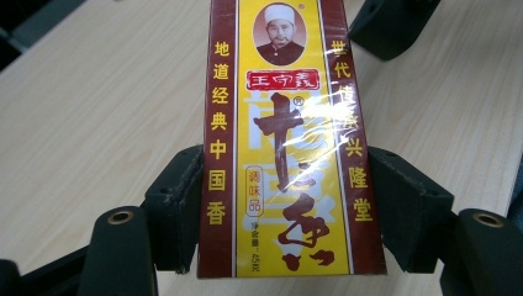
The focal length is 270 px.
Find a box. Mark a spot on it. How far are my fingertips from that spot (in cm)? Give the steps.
Where the fingertips would meet: at (285, 163), depth ≈ 11.2 cm
Box: at (289, 225), depth ≈ 7.5 cm
Forward = object depth - fingertip depth = 7.5 - 11.2 = -3.7 cm
Right of the fingertips ≈ -0.3 cm
Down from the fingertips ≈ 1.5 cm
Total distance = √(forward² + right² + down²) = √((-3.7)² + (-0.3)² + 1.5²) = 4.0 cm
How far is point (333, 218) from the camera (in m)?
0.07
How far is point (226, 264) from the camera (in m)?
0.07
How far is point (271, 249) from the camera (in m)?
0.07
